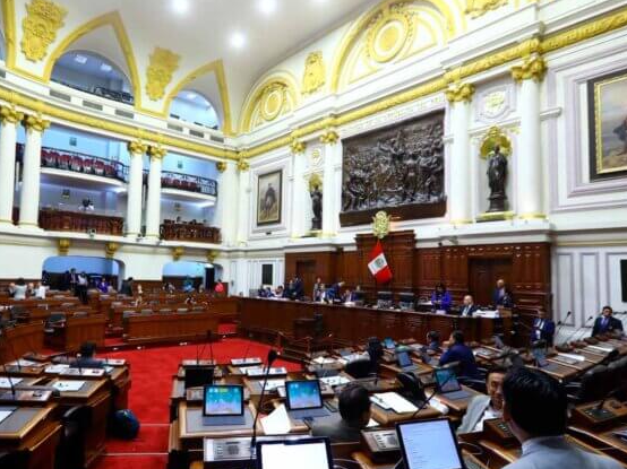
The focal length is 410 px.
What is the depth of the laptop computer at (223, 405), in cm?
281.2
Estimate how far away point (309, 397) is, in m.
2.928
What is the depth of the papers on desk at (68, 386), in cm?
352.3
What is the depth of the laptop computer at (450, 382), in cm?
335.7
